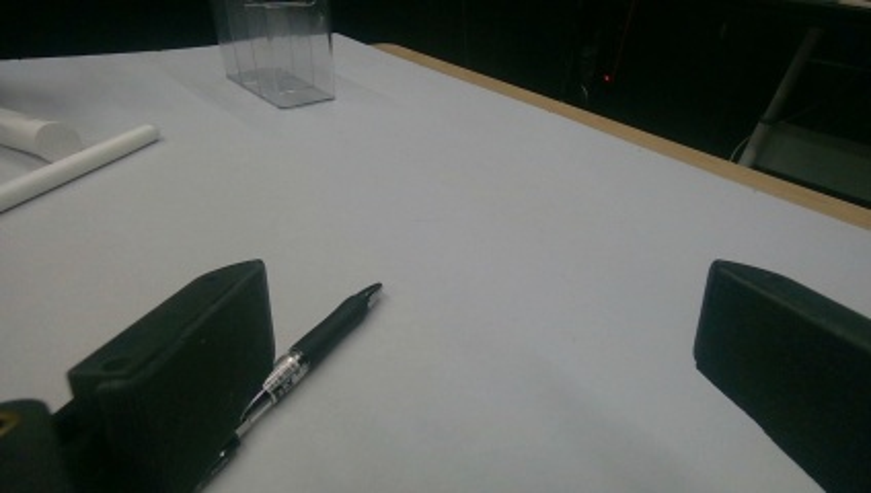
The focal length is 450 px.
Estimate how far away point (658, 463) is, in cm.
15.7
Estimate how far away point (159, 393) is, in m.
0.057
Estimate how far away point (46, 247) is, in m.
0.228
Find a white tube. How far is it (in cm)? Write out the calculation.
Location: (40, 138)
Edges: (35, 153), (42, 121)
Apparent size = √((42 - 35)² + (153 - 121)²) = 33 px
Real size ≈ 2.1 cm
Depth = focal length · real size / apparent size = 450 · 2.1 / 33 = 28.6 cm
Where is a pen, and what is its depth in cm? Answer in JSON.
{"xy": [307, 354], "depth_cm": 17.5}
